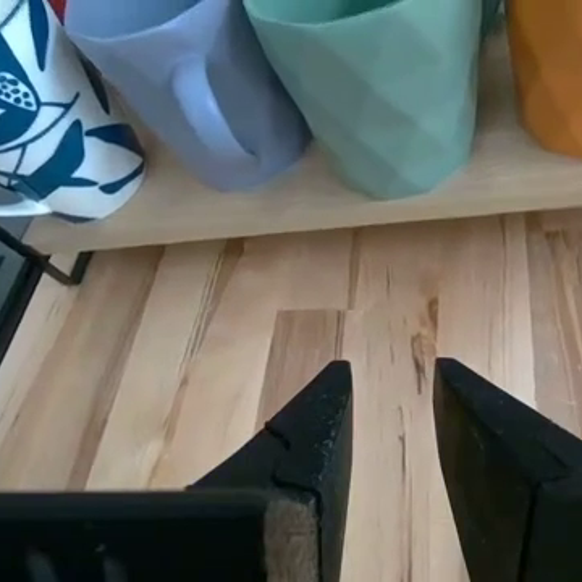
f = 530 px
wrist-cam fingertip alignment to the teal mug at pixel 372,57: 2 mm left, then 67 mm up
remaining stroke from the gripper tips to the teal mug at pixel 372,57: 98 mm
